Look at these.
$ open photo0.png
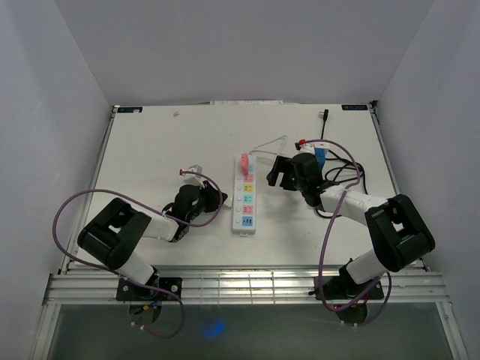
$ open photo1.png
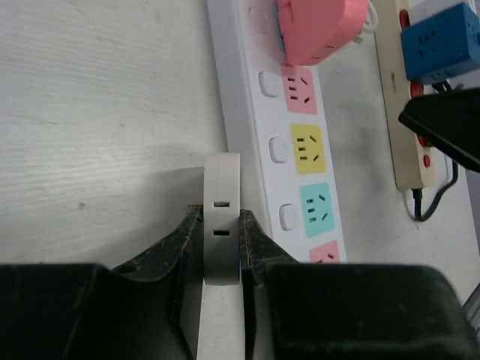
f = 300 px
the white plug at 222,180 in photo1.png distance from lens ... 0.135 m.
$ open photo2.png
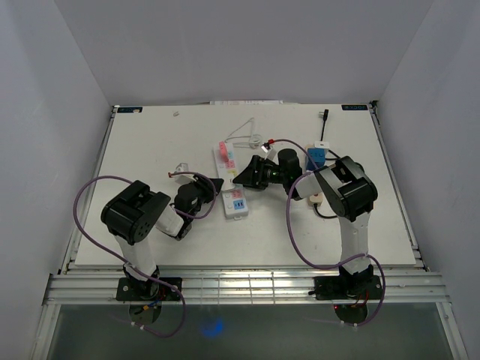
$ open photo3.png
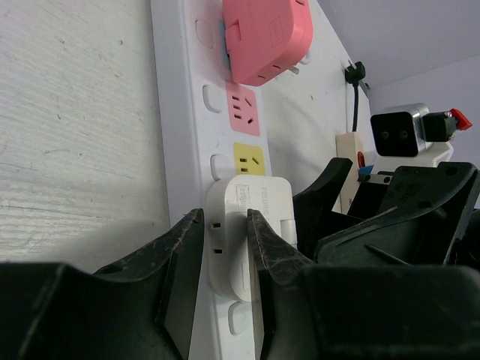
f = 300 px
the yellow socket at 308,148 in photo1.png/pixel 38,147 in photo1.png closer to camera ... Pixel 38,147 in photo1.png.
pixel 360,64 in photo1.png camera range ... 0.334 m.
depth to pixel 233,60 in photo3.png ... 0.186 m.
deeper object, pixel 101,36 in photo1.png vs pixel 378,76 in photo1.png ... Pixel 378,76 in photo1.png.
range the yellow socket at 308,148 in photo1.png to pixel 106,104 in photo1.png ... 0.129 m.
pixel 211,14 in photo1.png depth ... 0.196 m.
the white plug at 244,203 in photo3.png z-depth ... 0.154 m.
